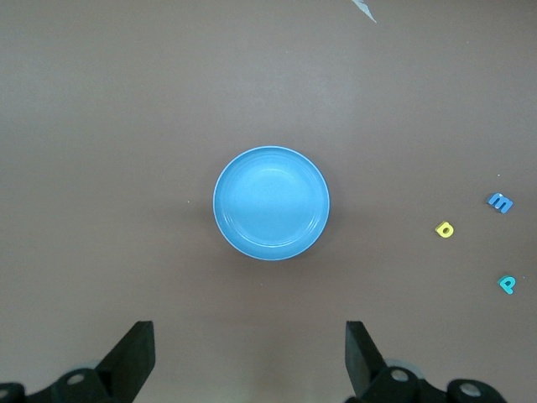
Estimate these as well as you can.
Need to align with the empty blue plate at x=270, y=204: what's my horizontal and vertical correction? A rough figure will do.
Answer:
1 cm to the right and 3 cm up
fingertips to the empty blue plate, forward component along the gripper's axis only? A rough figure will do.
Answer:
Approx. 41 cm
